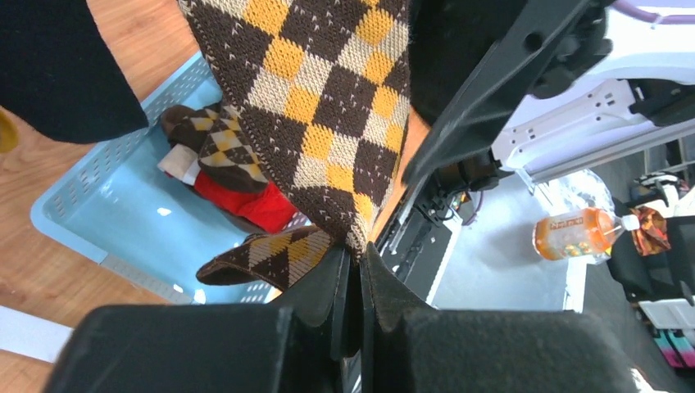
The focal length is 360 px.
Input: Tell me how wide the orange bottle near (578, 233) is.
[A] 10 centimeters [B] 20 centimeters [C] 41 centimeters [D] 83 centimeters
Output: A
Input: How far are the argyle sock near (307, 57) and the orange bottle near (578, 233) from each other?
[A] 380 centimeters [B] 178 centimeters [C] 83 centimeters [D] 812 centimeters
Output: C
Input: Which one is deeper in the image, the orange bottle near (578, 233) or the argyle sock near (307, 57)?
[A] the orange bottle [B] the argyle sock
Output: A
